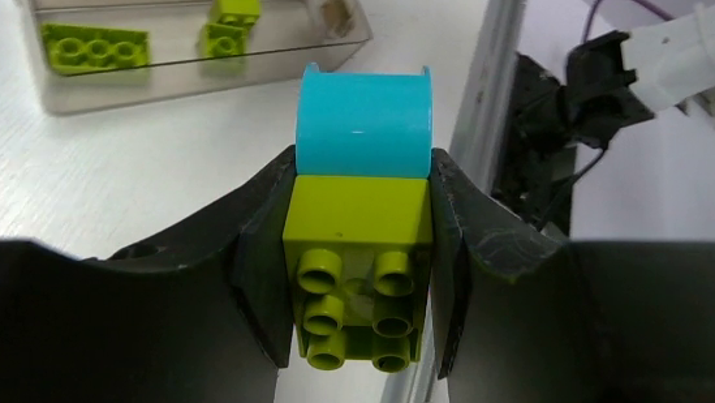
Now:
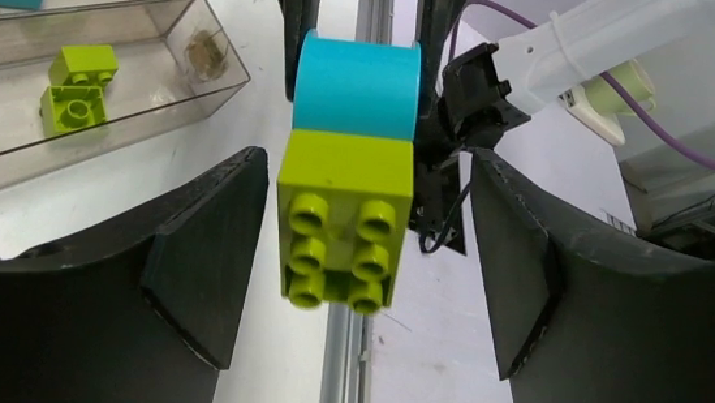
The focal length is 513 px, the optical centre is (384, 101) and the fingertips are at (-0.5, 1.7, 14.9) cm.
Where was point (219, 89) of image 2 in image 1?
[342, 43]
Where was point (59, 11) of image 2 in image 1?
out of view
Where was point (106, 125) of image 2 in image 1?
[244, 58]
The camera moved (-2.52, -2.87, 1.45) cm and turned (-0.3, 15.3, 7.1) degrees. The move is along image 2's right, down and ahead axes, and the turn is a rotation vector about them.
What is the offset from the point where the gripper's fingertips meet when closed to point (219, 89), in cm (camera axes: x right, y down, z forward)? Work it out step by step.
Match in image 1: (342, 43)
Lens distortion: small
Without the rotation = (342, 43) rotated by (0.3, -15.3, -7.1) degrees = (190, 51)
Disparity in y = 51 − 89 = -38 px
Pixels from centre = 51 − 101 = -50 px
Depth = (focal length × move down − pixels from centre × move ahead) ÷ disparity = (513 × (-2.87) − (-50) × 1.45) ÷ (-38) = (-1472.31 − (-72.5)) ÷ (-38) = -1399.81 ÷ (-38) = 36.8 cm
Right of the camera = (x − centre x) × depth ÷ focal length = (219 − 384) × 36.8 ÷ 513 = -11.8 cm
Down from the camera = (y − centre y) × depth ÷ focal length = (89 − 101) × 36.8 ÷ 513 = -0.9 cm
Offset = (right, down, depth) − fingertips = (-11.8, -0.9, 36.8) − (-0.5, 1.7, 14.9) = (-11.3, -2.6, 21.9) cm
Between the fingers? no
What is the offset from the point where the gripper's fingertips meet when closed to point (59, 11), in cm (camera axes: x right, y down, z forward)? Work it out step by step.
Match in image 1: out of view, so can't triangulate
Estimated depth ≈ 31.2 cm
Right of the camera ≈ -20.1 cm
Down from the camera ≈ -5.6 cm
Offset = (right, down, depth) − fingertips = (-20.1, -5.6, 31.2) − (-0.5, 1.7, 14.9) = (-19.6, -7.3, 16.3) cm
Between the fingers? no
